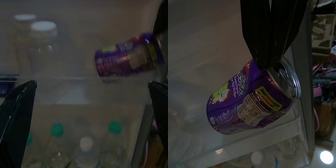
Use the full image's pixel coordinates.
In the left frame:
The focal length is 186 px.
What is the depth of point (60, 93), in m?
0.305
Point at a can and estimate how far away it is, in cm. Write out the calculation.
Pixel: (126, 57)
Edges: (96, 70), (159, 47)
Apparent size = √((159 − 96)² + (70 − 47)²) = 67 px
Real size ≈ 9.3 cm
Depth = focal length × real size ÷ apparent size = 186 × 9.3 ÷ 67 = 25.8 cm
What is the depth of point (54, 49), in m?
0.281
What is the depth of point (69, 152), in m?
0.414
